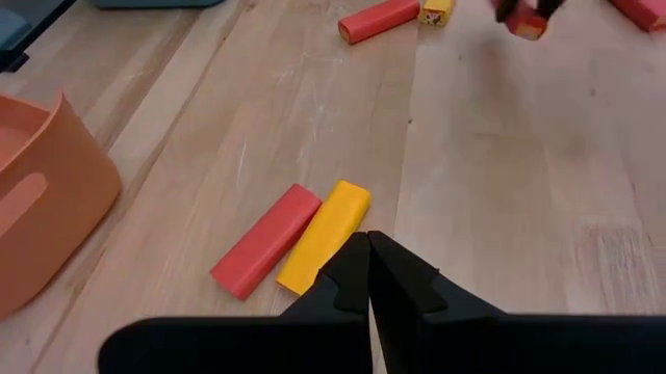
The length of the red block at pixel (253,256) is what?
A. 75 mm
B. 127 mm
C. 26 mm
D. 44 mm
A

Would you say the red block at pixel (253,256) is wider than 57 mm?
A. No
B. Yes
A

